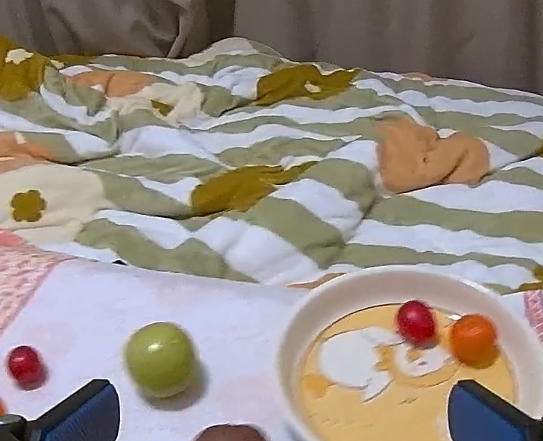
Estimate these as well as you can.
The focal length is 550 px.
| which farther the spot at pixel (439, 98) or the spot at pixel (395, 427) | spot at pixel (439, 98) |
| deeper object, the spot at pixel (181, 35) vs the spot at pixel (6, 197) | spot at pixel (181, 35) |
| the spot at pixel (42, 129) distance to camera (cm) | 114.3 |
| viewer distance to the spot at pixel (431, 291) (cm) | 45.1 |
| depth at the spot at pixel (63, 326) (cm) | 47.1 |
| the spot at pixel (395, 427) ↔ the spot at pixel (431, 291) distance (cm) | 13.0 |
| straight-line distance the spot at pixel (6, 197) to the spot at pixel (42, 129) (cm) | 25.4 |
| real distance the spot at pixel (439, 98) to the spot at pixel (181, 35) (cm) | 72.2 |
